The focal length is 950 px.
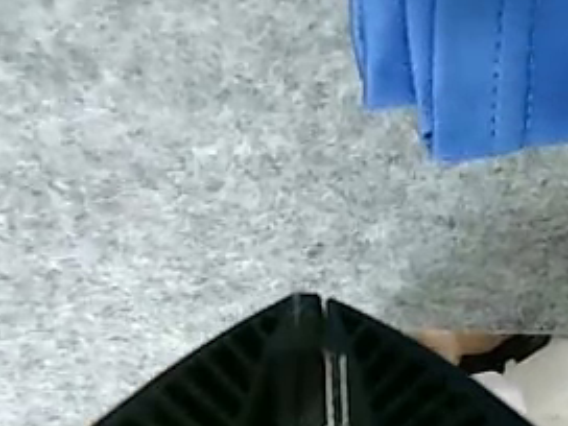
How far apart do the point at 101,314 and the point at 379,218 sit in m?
0.069

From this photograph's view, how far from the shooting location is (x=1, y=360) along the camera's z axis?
23.3 cm

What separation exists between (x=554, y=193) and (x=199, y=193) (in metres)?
0.072

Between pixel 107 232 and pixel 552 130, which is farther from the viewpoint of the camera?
pixel 107 232

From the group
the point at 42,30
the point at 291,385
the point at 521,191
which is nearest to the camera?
the point at 291,385

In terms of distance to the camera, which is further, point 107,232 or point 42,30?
point 107,232

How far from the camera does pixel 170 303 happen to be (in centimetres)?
21.5

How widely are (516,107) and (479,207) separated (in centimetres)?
3.9

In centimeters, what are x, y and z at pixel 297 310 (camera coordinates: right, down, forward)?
(0.2, 1.3, 12.9)

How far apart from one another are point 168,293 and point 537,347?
92mm

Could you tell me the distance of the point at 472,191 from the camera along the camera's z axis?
0.621ft

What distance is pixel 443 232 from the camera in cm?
19.8

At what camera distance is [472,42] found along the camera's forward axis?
0.147 meters

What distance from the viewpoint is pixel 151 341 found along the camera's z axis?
0.744 ft

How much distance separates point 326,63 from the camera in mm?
163

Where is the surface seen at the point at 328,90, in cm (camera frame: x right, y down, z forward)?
(0.8, -2.2, 16.7)

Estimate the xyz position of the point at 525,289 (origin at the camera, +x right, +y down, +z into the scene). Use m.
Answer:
(0.055, 0.017, 0.212)

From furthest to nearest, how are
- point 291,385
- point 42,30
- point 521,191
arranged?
point 521,191
point 42,30
point 291,385

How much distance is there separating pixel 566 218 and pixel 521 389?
0.186 feet

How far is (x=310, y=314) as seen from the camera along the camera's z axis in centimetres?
12.9

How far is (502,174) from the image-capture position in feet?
0.609

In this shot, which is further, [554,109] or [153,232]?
[153,232]
